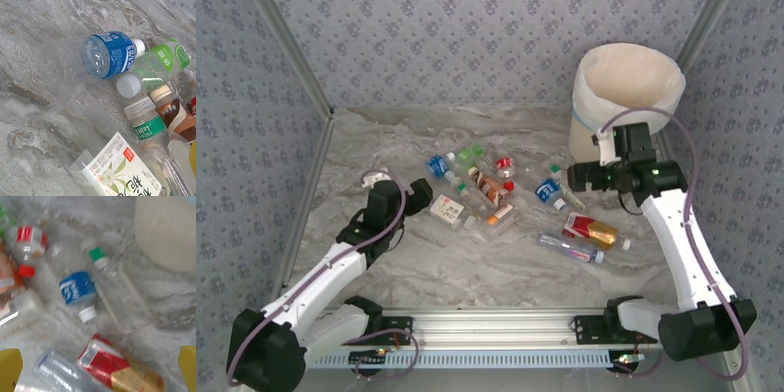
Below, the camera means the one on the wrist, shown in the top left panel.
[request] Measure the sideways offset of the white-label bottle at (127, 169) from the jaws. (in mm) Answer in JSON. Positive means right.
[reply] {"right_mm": 37}
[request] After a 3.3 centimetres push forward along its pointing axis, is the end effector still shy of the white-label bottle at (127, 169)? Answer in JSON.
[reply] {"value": true}
